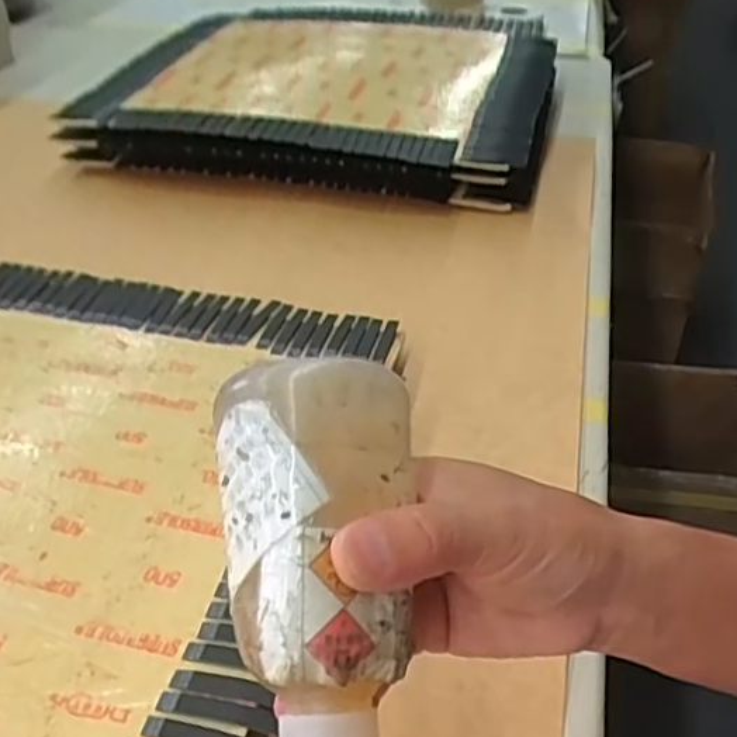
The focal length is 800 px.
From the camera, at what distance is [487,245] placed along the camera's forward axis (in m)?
0.689

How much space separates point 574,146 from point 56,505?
0.690 metres

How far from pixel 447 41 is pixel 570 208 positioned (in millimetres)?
307

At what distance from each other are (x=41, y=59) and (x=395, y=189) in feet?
2.383

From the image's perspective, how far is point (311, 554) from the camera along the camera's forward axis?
23.1 cm

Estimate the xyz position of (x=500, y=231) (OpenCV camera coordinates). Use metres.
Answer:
(0.118, -0.123, 0.719)

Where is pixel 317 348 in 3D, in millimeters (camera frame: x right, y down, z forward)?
(-36, -14, 558)

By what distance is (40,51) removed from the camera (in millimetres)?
1168

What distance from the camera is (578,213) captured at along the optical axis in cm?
76.9

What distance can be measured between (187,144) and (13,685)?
527 mm

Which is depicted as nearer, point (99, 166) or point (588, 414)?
point (588, 414)

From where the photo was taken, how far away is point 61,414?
50.9cm

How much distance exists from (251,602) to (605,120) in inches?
32.35

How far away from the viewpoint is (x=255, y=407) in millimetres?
246

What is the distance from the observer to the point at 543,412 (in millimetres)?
521

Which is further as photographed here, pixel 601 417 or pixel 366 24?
pixel 366 24

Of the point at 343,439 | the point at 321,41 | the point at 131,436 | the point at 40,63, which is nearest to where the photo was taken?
the point at 343,439

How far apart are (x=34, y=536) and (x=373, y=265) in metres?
0.348

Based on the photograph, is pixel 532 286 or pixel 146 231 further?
pixel 146 231

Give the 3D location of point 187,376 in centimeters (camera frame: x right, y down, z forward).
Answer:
(-12.2, 0.5, 54.2)

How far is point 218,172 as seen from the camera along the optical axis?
2.505ft

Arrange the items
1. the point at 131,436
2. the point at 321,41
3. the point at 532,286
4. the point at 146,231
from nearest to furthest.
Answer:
the point at 131,436, the point at 532,286, the point at 146,231, the point at 321,41

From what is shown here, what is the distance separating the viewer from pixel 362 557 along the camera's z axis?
0.227 metres
